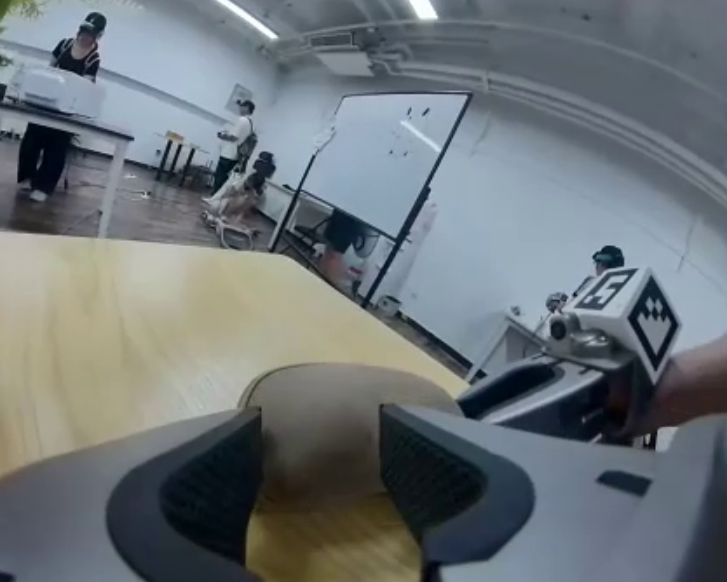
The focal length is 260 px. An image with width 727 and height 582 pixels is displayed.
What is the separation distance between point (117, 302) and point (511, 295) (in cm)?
304.7

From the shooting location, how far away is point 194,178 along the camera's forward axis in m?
4.012

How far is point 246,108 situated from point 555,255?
13.753ft

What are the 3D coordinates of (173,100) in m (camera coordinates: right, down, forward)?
(-3.232, -3.420, 3.244)

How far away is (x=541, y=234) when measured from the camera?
8.252ft

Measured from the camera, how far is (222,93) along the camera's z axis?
3793mm

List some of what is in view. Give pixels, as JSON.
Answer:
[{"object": "case", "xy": [323, 415]}]

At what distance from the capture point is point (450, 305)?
2.962 m

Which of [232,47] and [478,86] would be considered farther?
[232,47]

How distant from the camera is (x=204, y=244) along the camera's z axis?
214.7 cm

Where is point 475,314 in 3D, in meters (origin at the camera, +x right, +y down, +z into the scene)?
(1.218, 0.258, 2.833)

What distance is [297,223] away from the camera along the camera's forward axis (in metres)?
3.424

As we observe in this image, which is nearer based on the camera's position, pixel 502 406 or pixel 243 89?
pixel 502 406

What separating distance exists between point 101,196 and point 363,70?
384.7 centimetres

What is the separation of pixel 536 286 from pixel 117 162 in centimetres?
364.5

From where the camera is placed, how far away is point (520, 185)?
102.92 inches

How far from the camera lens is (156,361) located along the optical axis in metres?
0.142
